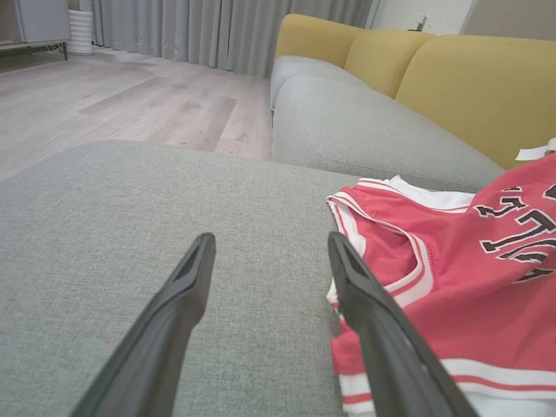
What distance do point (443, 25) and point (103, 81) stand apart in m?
2.194

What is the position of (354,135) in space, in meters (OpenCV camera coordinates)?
(0.171, -0.164, 0.646)

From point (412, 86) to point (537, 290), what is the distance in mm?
1414

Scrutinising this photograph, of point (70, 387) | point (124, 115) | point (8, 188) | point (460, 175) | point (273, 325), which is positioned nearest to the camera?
point (70, 387)

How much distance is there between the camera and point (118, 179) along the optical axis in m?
0.281

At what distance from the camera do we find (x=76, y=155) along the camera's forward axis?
322 millimetres

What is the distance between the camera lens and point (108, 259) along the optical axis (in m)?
0.187

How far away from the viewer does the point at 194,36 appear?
10.116ft

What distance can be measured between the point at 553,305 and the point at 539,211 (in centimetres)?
7.4

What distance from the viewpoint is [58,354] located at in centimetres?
13.3

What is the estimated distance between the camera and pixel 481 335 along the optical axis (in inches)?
6.86

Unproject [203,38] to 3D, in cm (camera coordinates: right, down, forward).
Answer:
(-80.7, -184.8, 309.9)

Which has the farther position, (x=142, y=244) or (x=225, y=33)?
(x=225, y=33)

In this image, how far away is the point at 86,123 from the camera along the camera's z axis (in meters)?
1.283

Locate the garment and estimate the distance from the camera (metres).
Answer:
(479,277), 0.194 metres

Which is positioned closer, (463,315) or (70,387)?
(70,387)

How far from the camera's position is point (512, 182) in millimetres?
252

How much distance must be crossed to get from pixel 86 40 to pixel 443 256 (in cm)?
325.5
